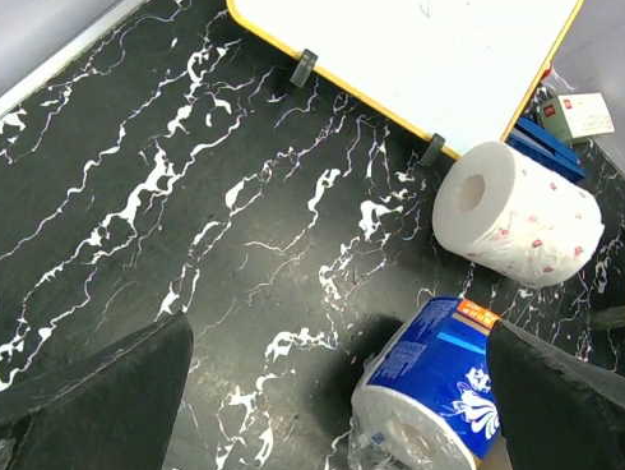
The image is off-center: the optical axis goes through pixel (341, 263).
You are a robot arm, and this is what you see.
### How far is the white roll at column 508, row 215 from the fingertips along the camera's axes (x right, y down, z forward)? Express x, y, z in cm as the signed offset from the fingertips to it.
(14.1, -6.0, 26.7)

